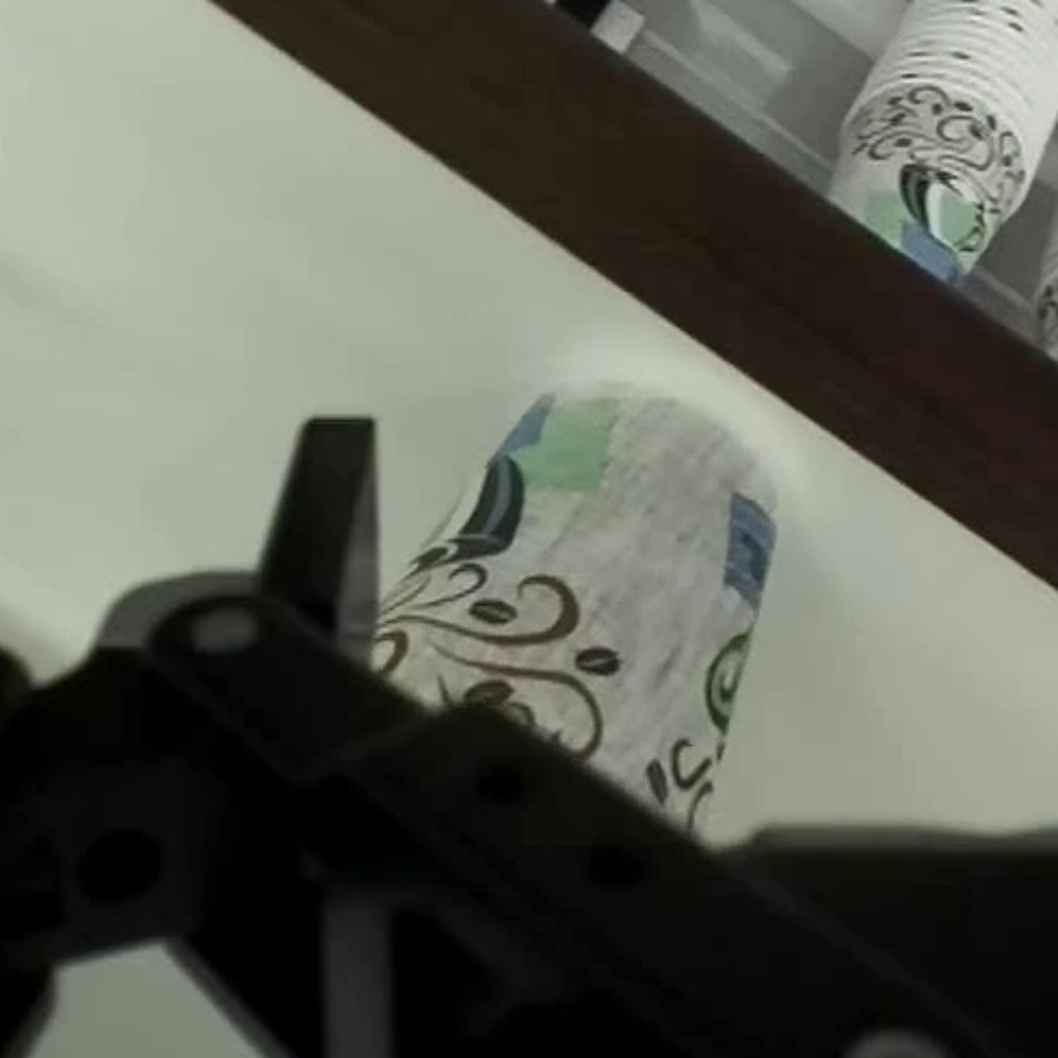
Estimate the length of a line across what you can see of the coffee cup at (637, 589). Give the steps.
Actual size ≈ 6.3 cm
Edges: (461, 503), (752, 646)
Size in the image = √((752 - 461)² + (646 - 503)²) = 324 px
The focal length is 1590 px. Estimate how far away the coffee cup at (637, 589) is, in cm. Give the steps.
Depth = focal length × actual size / size in the image = 1590 × 6.3 / 324 = 30.9 cm
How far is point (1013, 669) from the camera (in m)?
0.350
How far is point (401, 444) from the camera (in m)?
0.384
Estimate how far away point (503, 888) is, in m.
0.083
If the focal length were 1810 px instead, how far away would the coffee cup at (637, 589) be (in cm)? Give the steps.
Depth = focal length × actual size / size in the image = 1810 × 6.3 / 324 = 35.2 cm
